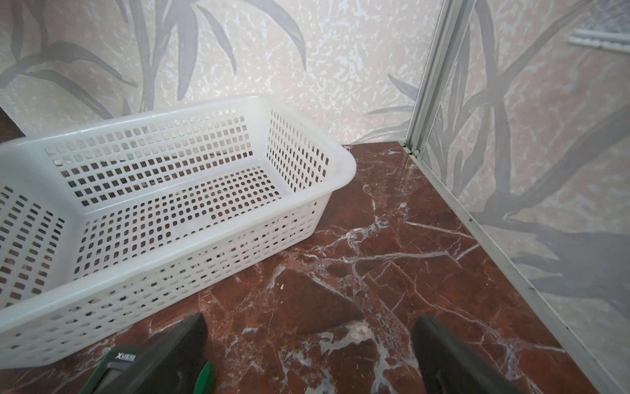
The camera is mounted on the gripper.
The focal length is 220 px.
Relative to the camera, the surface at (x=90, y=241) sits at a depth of 0.284 m.
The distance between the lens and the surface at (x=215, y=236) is 0.153 m.
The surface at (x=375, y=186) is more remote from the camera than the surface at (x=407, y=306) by 0.137 m.
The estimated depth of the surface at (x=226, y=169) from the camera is 0.378 m.
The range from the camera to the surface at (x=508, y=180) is 0.311 m.
